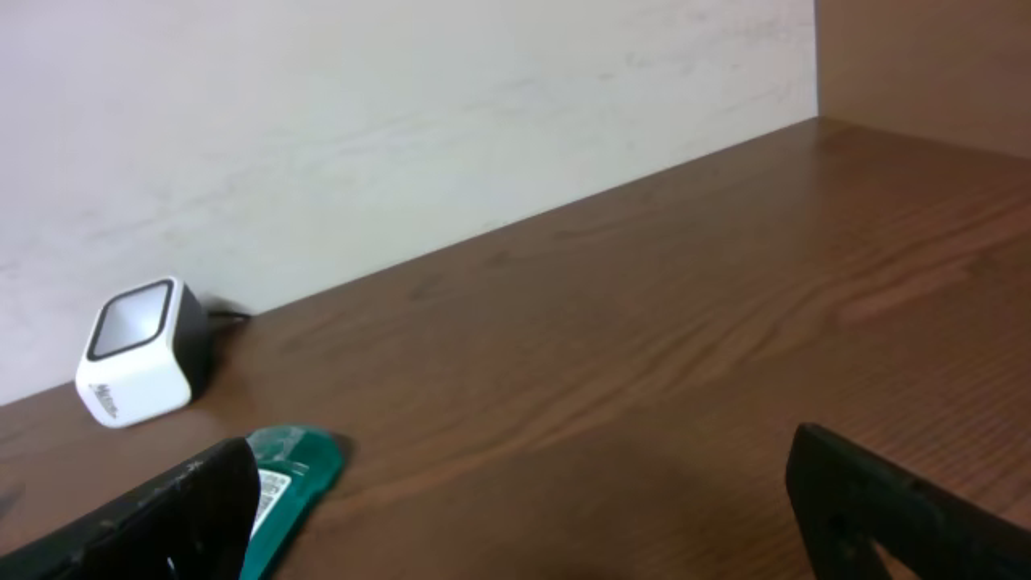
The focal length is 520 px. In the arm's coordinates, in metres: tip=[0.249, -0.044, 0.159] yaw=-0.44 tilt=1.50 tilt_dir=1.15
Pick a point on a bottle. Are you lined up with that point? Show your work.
Bottle: at (287, 482)
Where the gripper would land if lowered straight down: below the image
Error right in the image ≈ -0.182 m
Error up in the image ≈ 0.153 m
Image right, in the arm's axes = (cos(yaw), sin(yaw)) = (cos(-0.44), sin(-0.44)) = (0.905, -0.426)
Image up, in the arm's axes = (-sin(yaw), cos(yaw)) = (0.426, 0.905)
Move = error right · image right + error up · image up = -0.182 · (0.905, -0.426) + 0.153 · (0.426, 0.905) = (-0.100, 0.216) m
New position = tip + move = (0.249, -0.044) + (-0.100, 0.216) = (0.149, 0.172) m
Distance to move = √((-0.100)² + 0.216²) = 0.238 m
Lined up (within 0.02 m)? 0.238 ≥ 0.02, so no
